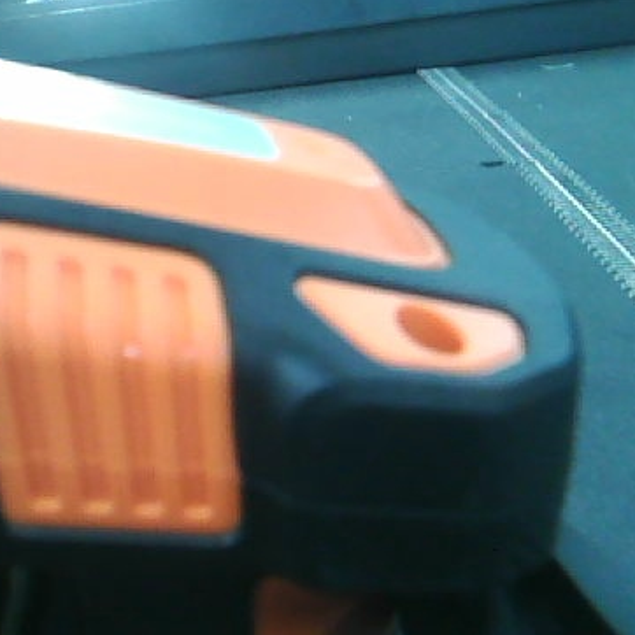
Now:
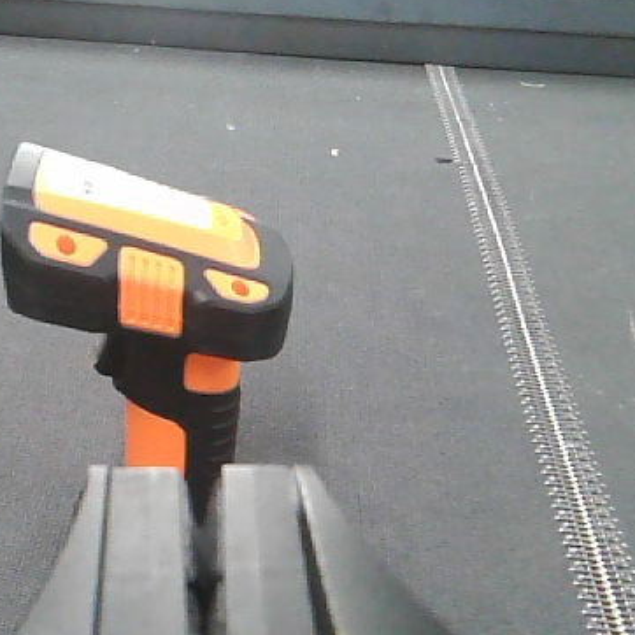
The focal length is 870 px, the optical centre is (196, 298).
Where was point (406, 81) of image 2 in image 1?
[400, 91]
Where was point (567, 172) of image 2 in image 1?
out of view
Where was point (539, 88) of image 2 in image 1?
[569, 68]
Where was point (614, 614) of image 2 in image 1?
out of view
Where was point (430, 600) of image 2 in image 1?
out of view
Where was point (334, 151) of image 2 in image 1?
hidden
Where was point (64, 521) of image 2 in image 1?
out of view
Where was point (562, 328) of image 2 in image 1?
out of view
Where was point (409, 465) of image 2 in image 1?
out of view
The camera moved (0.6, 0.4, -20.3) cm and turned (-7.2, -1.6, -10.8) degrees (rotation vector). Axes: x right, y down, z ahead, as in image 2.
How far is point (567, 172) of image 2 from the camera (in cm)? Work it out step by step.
Same point in image 1: out of view, so can't triangulate
Depth: about 68.2 cm
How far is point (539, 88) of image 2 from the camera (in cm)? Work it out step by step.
Same point in image 1: (569, 68)
Lens distortion: small
Corrected for the turn = (569, 68) rotated by (7.2, 1.6, 10.8) degrees = (662, 25)
Parallax in x = 662 - 539 = 123 px
Pixels from centre = 662 - 196 = 466 px
Depth = (focal length * move right - pixels from centre * move ahead) / parallax = (870 * 0.6 - 466 * (-20.3)) / 123 = (522 - (-9459.8)) / 123 = 9981.8 / 123 = 81.2 cm
